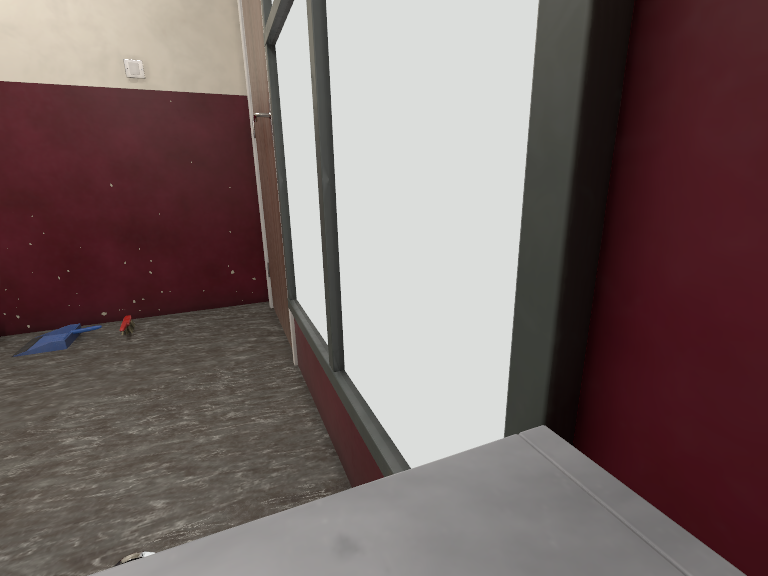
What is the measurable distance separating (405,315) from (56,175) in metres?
2.320

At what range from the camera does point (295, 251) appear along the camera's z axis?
4.311ft

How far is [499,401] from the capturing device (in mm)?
358

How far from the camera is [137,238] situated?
2173 mm

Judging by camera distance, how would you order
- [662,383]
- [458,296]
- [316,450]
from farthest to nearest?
[316,450], [458,296], [662,383]

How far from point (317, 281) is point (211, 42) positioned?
6.045ft

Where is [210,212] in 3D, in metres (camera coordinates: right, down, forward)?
(-1.037, -0.451, 2.285)

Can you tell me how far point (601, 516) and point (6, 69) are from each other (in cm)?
273.1

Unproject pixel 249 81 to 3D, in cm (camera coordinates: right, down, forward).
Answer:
(-72.6, -111.4, 206.3)

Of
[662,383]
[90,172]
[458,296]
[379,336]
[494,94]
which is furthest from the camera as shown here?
[90,172]

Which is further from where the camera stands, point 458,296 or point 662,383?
point 458,296

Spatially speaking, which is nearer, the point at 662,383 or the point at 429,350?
the point at 662,383

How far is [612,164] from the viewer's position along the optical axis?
0.236m

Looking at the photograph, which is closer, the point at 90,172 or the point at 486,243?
the point at 486,243

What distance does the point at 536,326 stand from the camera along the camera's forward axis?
26.5cm

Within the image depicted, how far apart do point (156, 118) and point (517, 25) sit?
234.3cm

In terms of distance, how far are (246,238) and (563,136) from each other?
2.391 metres

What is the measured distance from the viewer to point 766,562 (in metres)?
0.188

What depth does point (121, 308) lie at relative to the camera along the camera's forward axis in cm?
222.8

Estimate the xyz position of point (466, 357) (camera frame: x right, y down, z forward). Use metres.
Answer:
(0.087, 0.073, 0.401)

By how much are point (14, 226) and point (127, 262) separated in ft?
1.673

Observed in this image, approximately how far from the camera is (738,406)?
0.627 feet

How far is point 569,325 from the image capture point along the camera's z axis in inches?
10.05
